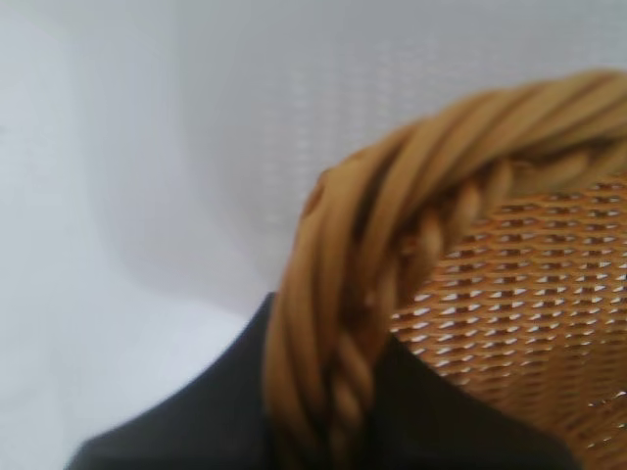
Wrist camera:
Prompt: How far is point 225,454 from me, looking through this camera (mm)?
Response: 54 millimetres

Prompt: point 229,412 vs point 81,373, which is further away
Response: Point 81,373

Prompt: Please report the distance between the lens and point 229,243. [mm]
Response: 220 millimetres

Prompt: What's the range from the camera to point 217,131 (mm)?
Response: 202 millimetres

Prompt: Depth reading at point 152,337 (mm)?
Response: 222 millimetres

Prompt: Give me the range from the camera to point 424,113. [mm]
Response: 232 millimetres

Prompt: How far is point 225,454 located from point 424,113 (mm)?
Response: 201 millimetres

